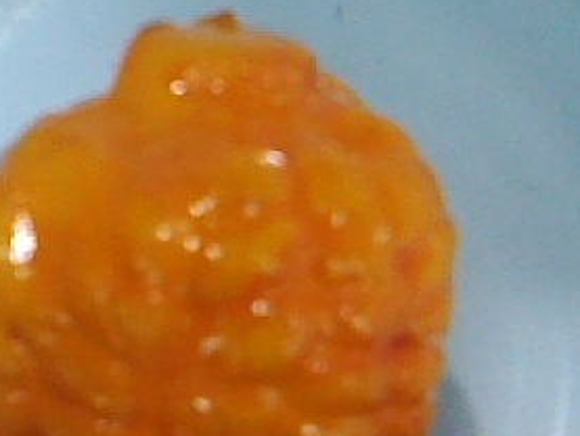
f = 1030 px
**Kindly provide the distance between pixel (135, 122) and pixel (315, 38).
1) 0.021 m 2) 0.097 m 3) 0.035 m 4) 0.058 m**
2

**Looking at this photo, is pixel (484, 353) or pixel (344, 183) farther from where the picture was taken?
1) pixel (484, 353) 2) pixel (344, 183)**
1

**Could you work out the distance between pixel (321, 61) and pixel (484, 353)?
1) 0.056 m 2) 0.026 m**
1

